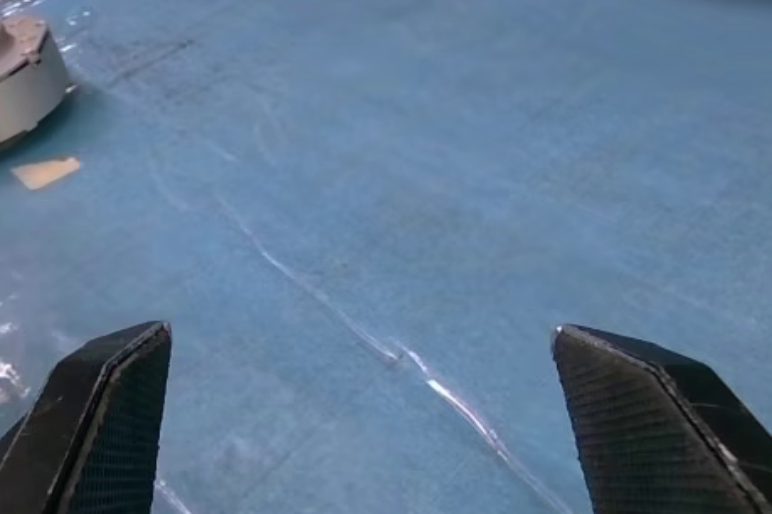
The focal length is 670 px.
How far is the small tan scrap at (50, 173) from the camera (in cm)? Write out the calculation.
Physical size ~ 2.8 cm
Edge pixels: (19, 179), (78, 168)
Apparent size = sqrt((78 - 19)**2 + (179 - 168)**2) = 60 px
Depth = focal length * physical size / apparent size = 670 * 2.8 / 60 = 31.3 cm
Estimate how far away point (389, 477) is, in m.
0.159
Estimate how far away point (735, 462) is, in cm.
6.5
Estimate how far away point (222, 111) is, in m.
0.307
